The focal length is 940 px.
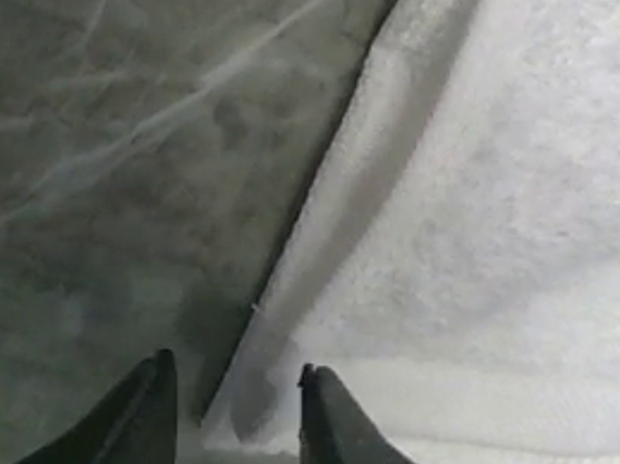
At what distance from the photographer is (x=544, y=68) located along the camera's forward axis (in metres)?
0.162

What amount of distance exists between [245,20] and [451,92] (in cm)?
3.8

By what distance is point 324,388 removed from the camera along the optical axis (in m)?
0.128

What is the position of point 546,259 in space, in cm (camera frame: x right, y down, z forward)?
(4.5, 0.5, 18.0)

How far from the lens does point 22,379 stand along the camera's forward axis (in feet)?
0.505

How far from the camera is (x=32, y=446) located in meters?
0.161

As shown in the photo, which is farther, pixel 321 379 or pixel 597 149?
pixel 597 149

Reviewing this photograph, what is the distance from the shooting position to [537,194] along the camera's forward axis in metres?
0.171

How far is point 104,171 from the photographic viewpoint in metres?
0.144

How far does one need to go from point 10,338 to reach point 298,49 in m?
0.065

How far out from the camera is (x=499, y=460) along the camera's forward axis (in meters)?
0.208

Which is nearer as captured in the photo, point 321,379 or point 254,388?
point 321,379

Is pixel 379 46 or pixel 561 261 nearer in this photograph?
pixel 379 46

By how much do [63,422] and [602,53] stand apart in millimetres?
113

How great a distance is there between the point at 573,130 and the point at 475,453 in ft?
0.250

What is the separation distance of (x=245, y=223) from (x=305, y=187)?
0.039 ft

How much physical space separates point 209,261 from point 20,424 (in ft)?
0.141

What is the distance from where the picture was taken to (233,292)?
16.5 centimetres

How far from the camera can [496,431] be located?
0.204m

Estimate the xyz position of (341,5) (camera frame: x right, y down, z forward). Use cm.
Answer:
(0.5, -3.5, 14.8)

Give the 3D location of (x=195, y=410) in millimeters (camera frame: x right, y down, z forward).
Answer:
(-21, 33, 173)
